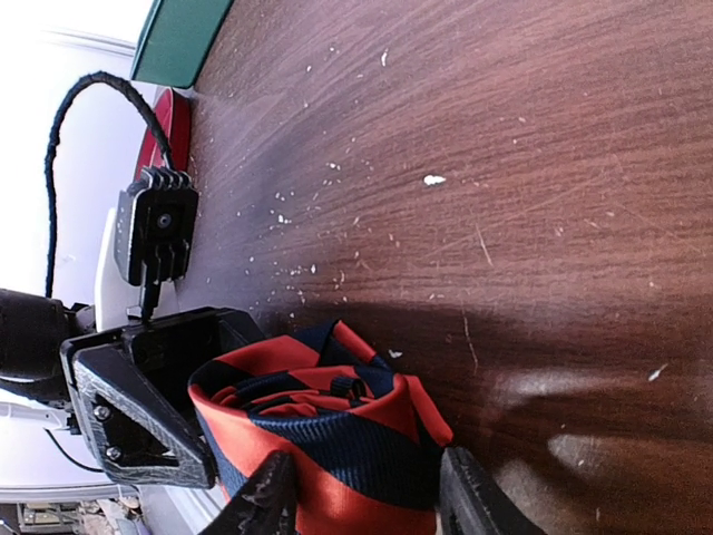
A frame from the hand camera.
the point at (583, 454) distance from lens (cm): 8
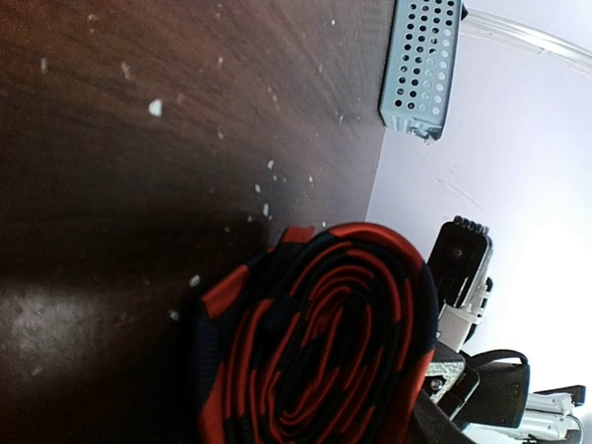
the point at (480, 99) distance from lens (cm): 56
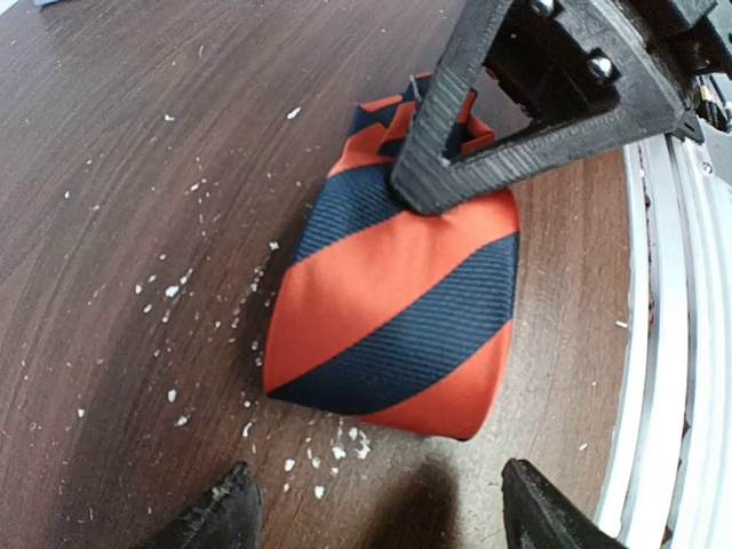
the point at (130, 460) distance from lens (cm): 11
